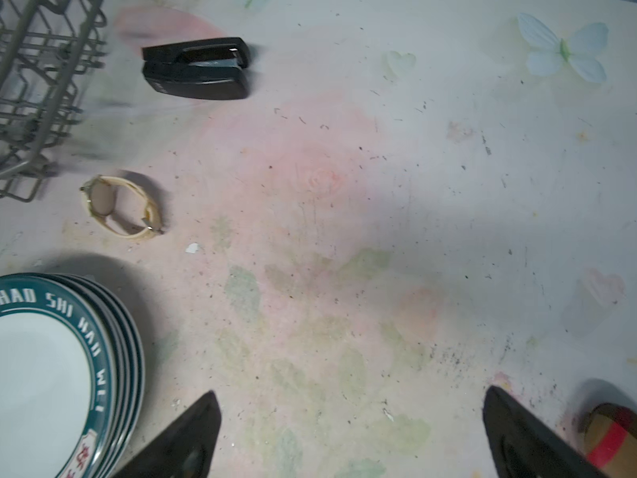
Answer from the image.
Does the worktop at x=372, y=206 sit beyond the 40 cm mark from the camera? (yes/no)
no
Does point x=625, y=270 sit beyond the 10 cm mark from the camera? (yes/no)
yes
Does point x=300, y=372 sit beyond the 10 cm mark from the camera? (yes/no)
yes
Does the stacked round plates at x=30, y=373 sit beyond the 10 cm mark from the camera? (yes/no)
yes
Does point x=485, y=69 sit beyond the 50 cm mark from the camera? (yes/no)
no
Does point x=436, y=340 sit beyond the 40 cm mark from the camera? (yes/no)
no
